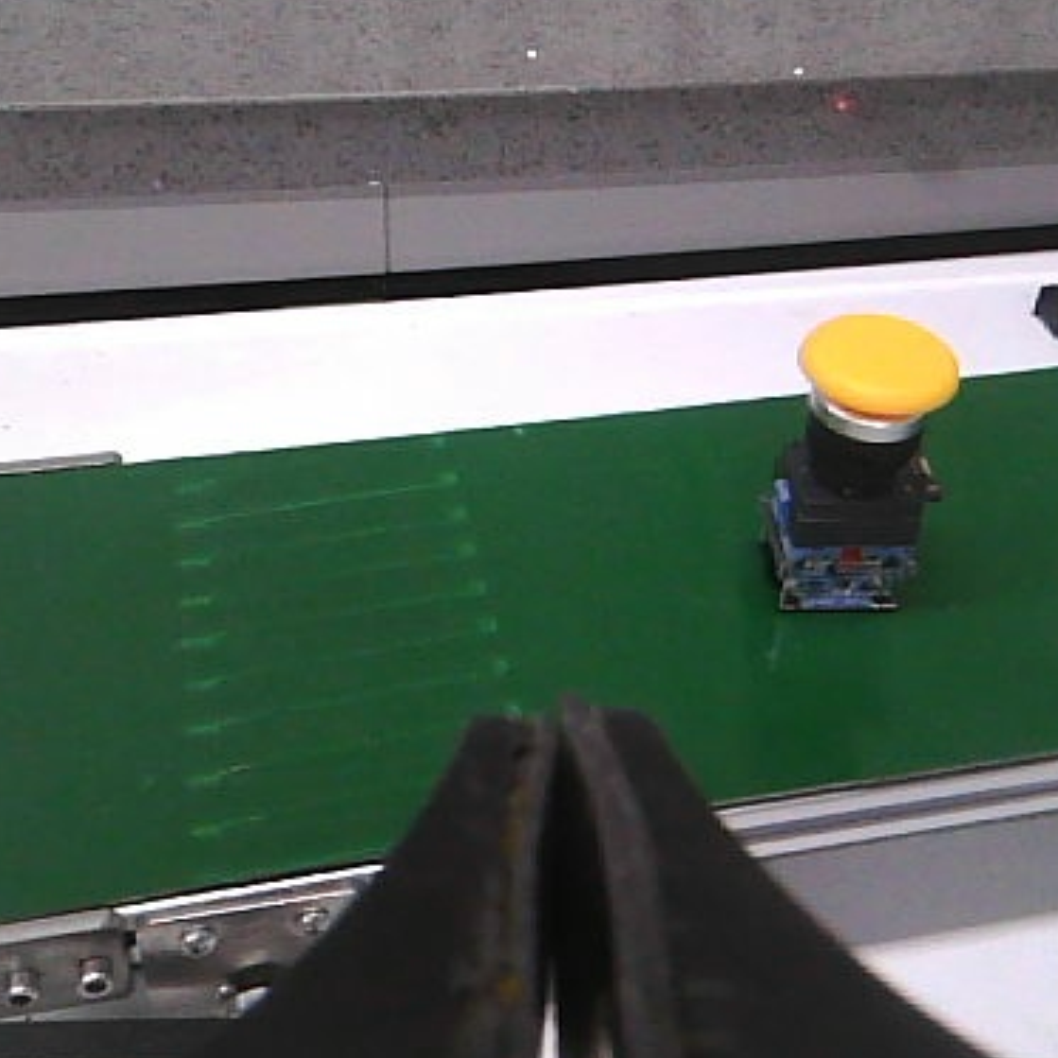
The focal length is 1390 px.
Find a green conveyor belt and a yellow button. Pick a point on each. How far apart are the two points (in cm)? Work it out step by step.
Green conveyor belt: at (157, 676), depth ~ 34.5 cm
Yellow button: at (875, 364), depth ~ 33.1 cm
Gap in the image plane ~ 19.0 cm
Depth gap = 34.5 - 33.1 = 1.4 cm
Straight-line distance = sqrt(gap in the image plane**2 + depth gap**2) = sqrt(19.0**2 + 1.4**2) = 19.1 cm
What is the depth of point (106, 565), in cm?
37.3
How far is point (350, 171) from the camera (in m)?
0.557
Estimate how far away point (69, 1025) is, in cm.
29.0
